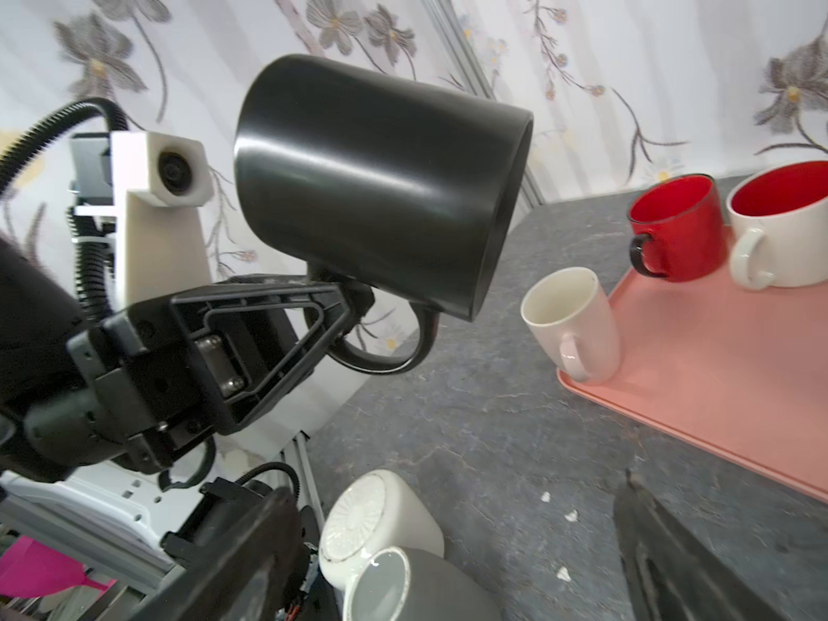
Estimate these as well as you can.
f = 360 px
The vertical direction in the picture that takes the pink tray at column 796, row 379 to the thick white loop handle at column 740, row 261 is up.
In camera directions, the thick white loop handle at column 740, row 261 must be moved to the black mug at column 379, row 165 by 11.0 inches to the left, 0.3 inches up and 8.0 inches back.
the depth move for the black mug at column 379, row 165 to reach the white mug at column 568, row 318, relative to the camera, is farther
With respect to the white mug at column 568, row 318, the thick white loop handle is positioned to the right in the frame.
If the robot picked up the pink tray at column 796, row 379, it would carry it to the black mug at column 379, row 165 by moving it to the left in the frame.
